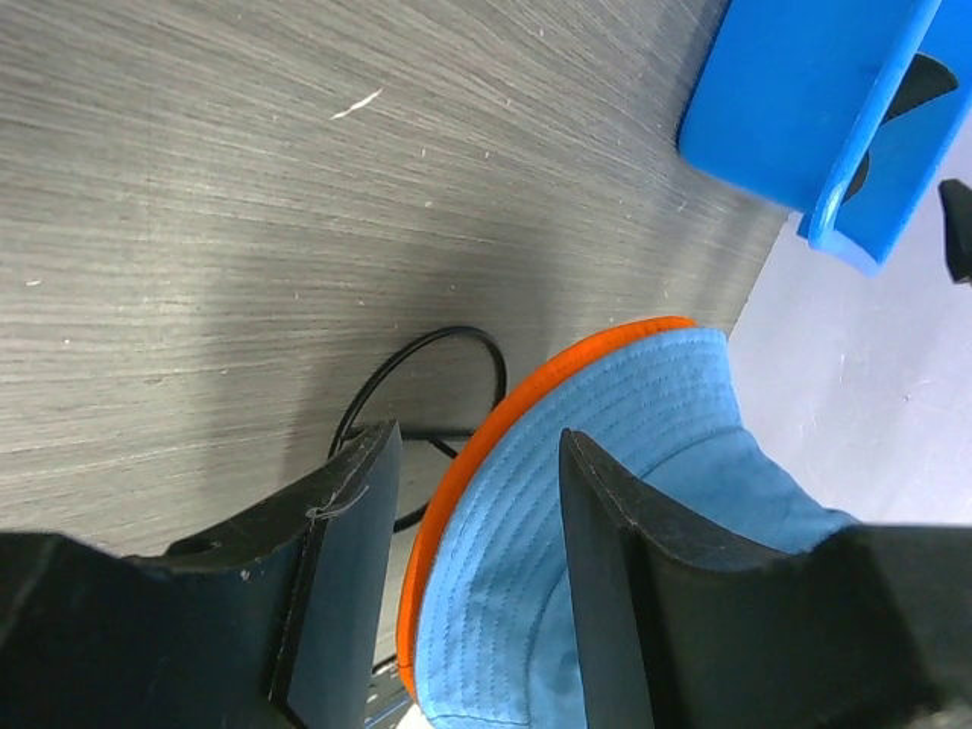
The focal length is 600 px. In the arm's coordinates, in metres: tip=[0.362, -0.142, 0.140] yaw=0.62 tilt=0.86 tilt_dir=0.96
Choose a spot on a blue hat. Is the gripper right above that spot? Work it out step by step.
Blue hat: at (488, 653)
Going straight down, the gripper lands at: (223, 271)
Offset right in the picture ≈ 0.016 m
Offset up in the picture ≈ -0.139 m
Picture right, in the arm's axes = (cos(yaw), sin(yaw)) = (cos(0.62), sin(0.62)) = (0.814, 0.581)
Picture up, in the arm's axes = (-sin(yaw), cos(yaw)) = (-0.581, 0.814)
Move = offset right · picture right + offset up · picture up = 0.016 · (0.814, 0.581) + (-0.139) · (-0.581, 0.814) = (0.094, -0.104) m
Target = tip + move = (0.362, -0.142) + (0.094, -0.104) = (0.456, -0.246) m
Distance to move = √(0.094² + (-0.104)²) = 0.140 m
Lined up (within 0.02 m)? 0.140 ≥ 0.02, so no
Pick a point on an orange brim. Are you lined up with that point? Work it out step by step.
Orange brim: at (585, 353)
Going straight down, the gripper lands at: (223, 271)
Offset right in the picture ≈ 0.113 m
Offset up in the picture ≈ -0.050 m
Picture right, in the arm's axes = (cos(yaw), sin(yaw)) = (cos(0.62), sin(0.62)) = (0.814, 0.581)
Picture up, in the arm's axes = (-sin(yaw), cos(yaw)) = (-0.581, 0.814)
Move = offset right · picture right + offset up · picture up = 0.113 · (0.814, 0.581) + (-0.050) · (-0.581, 0.814) = (0.121, 0.025) m
Target = tip + move = (0.362, -0.142) + (0.121, 0.025) = (0.483, -0.117) m
Distance to move = √(0.121² + 0.025²) = 0.124 m
Lined up (within 0.02 m)? 0.124 ≥ 0.02, so no
